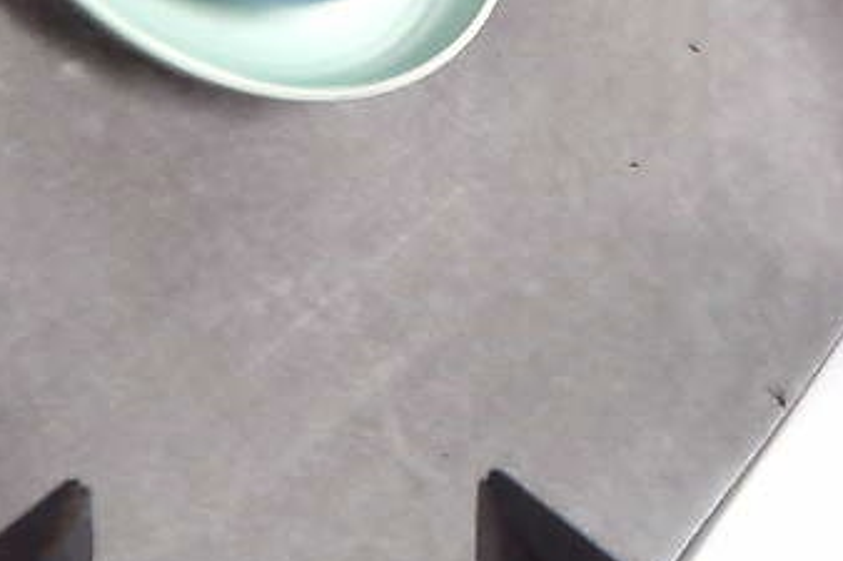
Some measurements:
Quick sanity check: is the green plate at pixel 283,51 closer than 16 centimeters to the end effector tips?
No.
